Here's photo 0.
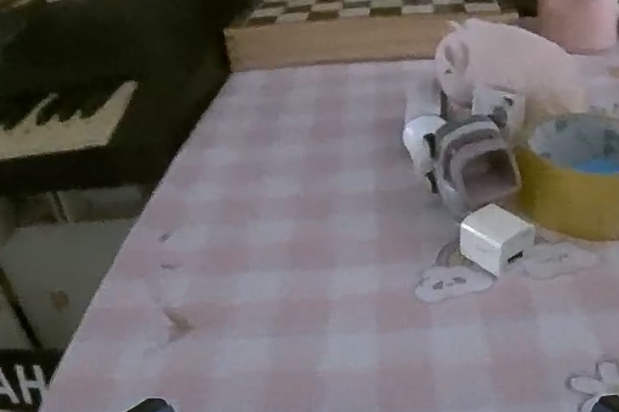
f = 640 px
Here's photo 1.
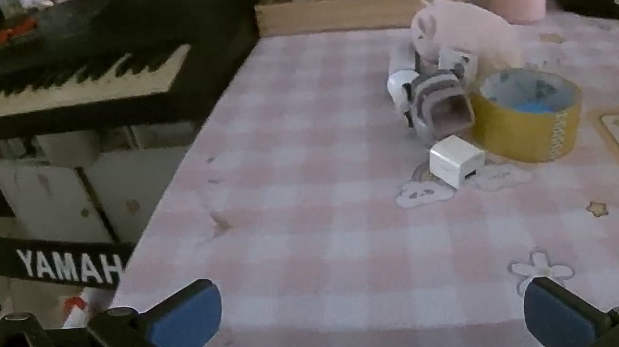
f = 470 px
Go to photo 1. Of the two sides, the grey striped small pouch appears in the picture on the right.
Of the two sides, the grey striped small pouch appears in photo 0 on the right.
